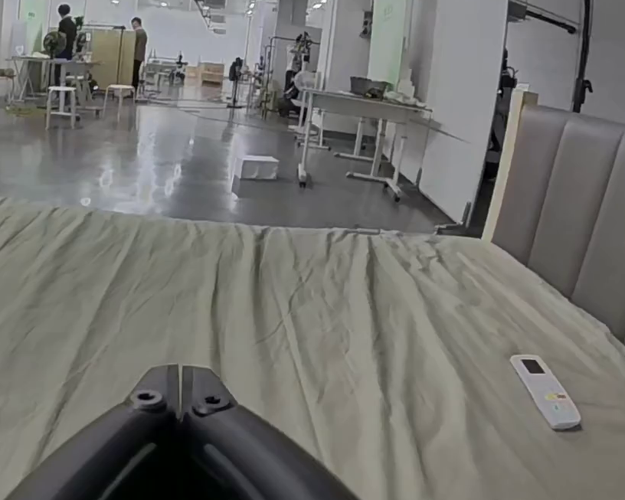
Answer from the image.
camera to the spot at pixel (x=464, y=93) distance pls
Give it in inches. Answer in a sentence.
The camera is separated from the spot at pixel (x=464, y=93) by 111.1 inches.
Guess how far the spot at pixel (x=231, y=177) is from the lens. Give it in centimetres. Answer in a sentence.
From the lens, the spot at pixel (x=231, y=177) is about 325.3 centimetres away.
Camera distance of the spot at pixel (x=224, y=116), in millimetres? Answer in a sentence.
The camera is separated from the spot at pixel (x=224, y=116) by 6049 millimetres.
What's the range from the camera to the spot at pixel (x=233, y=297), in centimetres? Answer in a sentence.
The z-distance from the camera to the spot at pixel (x=233, y=297) is 63.7 centimetres.
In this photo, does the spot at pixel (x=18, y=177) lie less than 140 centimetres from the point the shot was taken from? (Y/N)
N
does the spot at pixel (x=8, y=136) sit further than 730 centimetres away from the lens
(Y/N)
N
